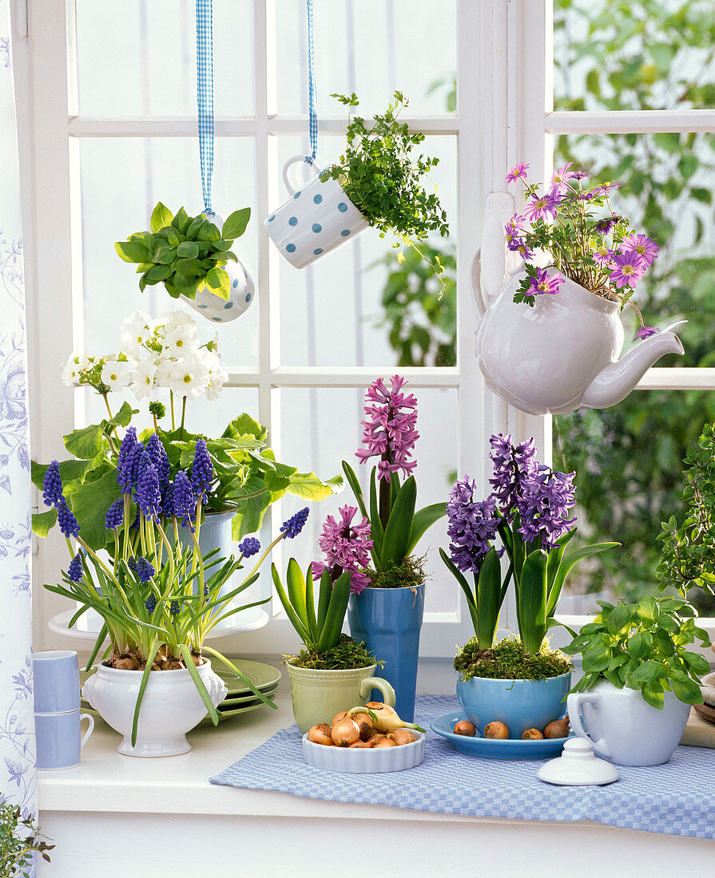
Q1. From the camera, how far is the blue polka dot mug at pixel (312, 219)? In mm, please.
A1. around 1770 millimeters

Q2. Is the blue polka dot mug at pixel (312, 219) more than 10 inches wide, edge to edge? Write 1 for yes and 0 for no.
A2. 0

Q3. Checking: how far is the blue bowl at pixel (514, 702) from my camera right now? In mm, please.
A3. around 1627 millimeters

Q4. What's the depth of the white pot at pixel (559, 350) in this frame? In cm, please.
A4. around 157.4 centimeters

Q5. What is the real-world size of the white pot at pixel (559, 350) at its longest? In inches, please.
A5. around 8.8 inches

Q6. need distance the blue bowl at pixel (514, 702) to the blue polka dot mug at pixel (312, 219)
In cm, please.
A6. around 61.9 centimeters

